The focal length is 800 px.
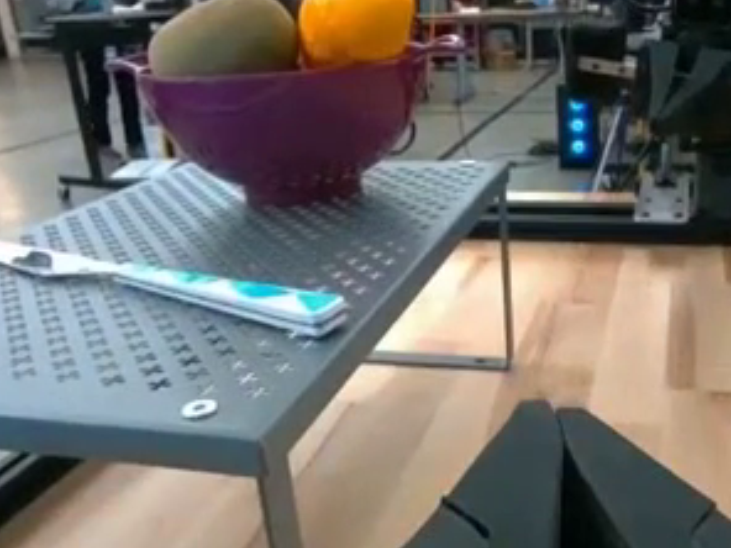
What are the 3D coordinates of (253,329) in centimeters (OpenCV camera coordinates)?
(-3.8, 2.0, 29.0)

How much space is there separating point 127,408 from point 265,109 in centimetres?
21.8

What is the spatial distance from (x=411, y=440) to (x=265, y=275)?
0.17 metres

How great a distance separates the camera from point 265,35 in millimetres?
438

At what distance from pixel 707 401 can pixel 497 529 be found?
44.6 centimetres

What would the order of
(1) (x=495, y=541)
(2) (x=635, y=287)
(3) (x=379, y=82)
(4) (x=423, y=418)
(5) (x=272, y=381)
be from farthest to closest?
1. (2) (x=635, y=287)
2. (4) (x=423, y=418)
3. (3) (x=379, y=82)
4. (5) (x=272, y=381)
5. (1) (x=495, y=541)

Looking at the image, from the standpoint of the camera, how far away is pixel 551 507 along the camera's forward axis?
7.3 cm

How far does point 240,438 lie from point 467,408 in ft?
0.94

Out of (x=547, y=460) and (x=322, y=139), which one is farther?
(x=322, y=139)

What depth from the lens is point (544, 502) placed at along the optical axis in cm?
7.3

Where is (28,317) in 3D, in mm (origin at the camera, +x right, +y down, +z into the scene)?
(-125, 17, 321)

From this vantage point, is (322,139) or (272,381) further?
(322,139)

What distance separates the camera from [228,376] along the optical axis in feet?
0.85

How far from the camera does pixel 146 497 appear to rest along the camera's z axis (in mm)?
445

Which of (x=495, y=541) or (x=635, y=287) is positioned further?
(x=635, y=287)

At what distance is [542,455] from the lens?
0.09 metres

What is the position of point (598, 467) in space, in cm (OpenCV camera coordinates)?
(2.5, 2.1, 8.2)

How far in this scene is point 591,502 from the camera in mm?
77

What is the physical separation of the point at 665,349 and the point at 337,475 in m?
0.24

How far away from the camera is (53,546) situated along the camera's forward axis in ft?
1.38

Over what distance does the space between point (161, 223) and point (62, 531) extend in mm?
166

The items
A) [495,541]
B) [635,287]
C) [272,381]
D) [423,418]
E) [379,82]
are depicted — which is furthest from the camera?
[635,287]

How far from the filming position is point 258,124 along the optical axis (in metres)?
0.43
